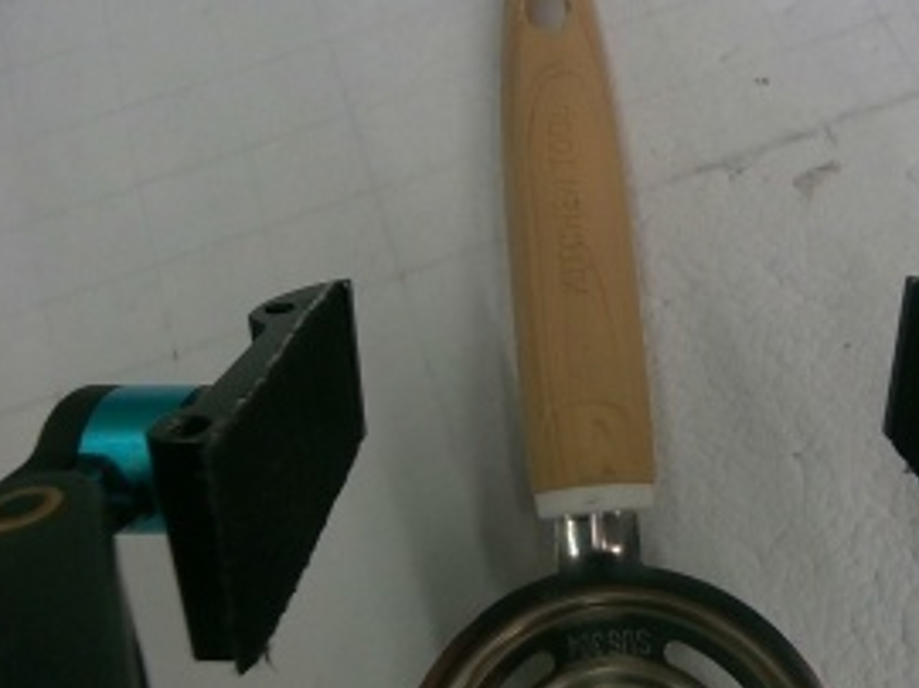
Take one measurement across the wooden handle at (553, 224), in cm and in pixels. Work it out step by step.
Actual size: about 2.2 cm
Edges: (510, 229), (628, 218)
Size in the image = sqrt((628 - 510)^2 + (229 - 218)^2) = 119 px
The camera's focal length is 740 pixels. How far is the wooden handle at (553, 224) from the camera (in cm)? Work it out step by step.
Depth = focal length * actual size / size in the image = 740 * 2.2 / 119 = 13.7 cm
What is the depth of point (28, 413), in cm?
14.3
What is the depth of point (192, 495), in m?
0.064
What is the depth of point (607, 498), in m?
0.118
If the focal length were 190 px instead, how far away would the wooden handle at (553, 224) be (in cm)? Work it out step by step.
Depth = focal length * actual size / size in the image = 190 * 2.2 / 119 = 3.5 cm
